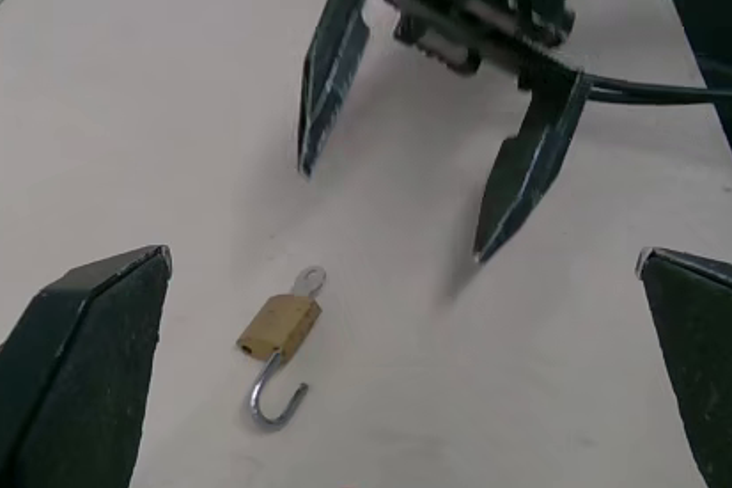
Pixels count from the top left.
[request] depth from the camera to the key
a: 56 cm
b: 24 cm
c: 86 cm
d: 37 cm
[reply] b
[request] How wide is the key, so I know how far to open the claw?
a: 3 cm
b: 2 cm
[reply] b
